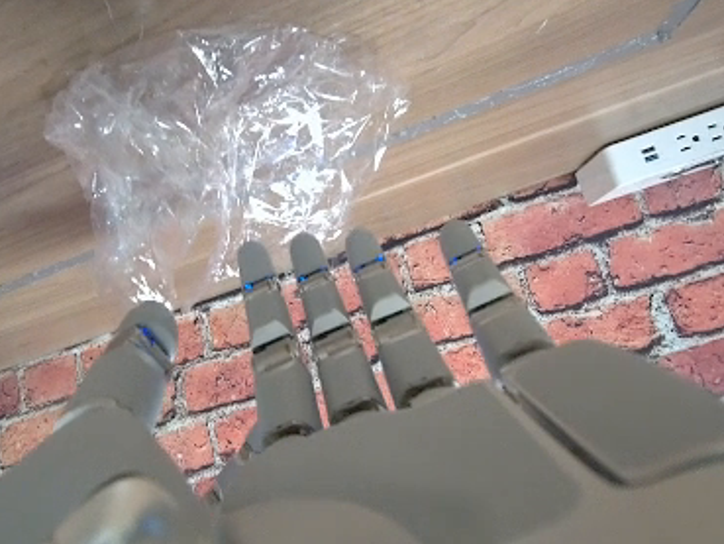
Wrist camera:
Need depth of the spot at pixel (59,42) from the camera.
The camera is 15 cm from the spot at pixel (59,42).
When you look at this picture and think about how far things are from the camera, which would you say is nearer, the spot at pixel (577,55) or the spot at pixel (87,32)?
The spot at pixel (87,32) is closest.
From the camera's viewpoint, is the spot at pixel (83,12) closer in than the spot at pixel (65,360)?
yep
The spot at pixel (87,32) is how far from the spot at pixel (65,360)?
My estimate is 57 cm.
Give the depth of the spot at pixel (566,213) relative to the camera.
I'd say 61 cm.
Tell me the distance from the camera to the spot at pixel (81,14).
15 cm.
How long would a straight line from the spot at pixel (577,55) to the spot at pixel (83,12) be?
Estimated: 29 cm.
